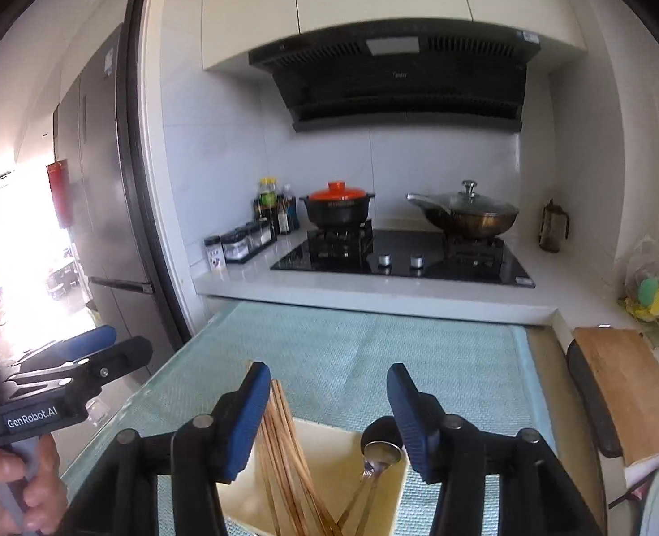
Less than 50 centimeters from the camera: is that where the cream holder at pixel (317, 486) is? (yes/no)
Yes
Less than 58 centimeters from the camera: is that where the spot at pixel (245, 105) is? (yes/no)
No
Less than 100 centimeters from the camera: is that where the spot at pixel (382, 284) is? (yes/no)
Yes
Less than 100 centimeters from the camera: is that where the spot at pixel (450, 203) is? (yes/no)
Yes
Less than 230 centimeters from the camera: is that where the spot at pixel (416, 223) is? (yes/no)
Yes
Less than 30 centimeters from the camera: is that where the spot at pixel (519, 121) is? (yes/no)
No
